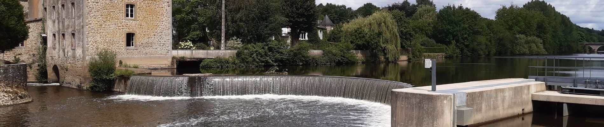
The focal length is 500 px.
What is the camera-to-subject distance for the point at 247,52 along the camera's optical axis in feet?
116

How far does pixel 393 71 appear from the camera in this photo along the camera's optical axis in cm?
3070

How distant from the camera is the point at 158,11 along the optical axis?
26.1 m

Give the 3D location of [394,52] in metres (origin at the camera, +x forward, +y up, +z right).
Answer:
(42.78, 0.91, 7.88)

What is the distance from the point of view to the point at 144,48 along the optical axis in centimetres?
2602

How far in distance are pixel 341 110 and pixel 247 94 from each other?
5.48m

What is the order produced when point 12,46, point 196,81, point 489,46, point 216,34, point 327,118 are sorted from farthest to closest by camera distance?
1. point 489,46
2. point 216,34
3. point 12,46
4. point 196,81
5. point 327,118

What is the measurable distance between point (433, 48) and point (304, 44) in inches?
897

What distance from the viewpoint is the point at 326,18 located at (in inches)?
2719

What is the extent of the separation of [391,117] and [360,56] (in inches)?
1238

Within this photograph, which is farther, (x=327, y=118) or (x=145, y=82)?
(x=145, y=82)

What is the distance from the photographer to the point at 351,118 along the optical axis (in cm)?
1452

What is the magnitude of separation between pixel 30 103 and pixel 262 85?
28.1ft

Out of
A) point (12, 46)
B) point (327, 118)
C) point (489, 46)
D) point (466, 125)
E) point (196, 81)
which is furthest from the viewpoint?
point (489, 46)

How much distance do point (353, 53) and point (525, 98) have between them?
91.5 feet

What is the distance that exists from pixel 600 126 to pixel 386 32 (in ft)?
97.4

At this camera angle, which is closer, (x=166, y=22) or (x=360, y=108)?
(x=360, y=108)

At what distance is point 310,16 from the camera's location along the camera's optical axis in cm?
4847

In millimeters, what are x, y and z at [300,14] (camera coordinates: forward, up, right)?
(47875, 4644, -106)

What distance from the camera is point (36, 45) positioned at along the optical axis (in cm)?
2852

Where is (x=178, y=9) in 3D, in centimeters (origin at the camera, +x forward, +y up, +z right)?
(4294, 460, -1051)

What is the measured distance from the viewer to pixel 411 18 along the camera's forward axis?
77875mm

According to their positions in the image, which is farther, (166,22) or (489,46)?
(489,46)
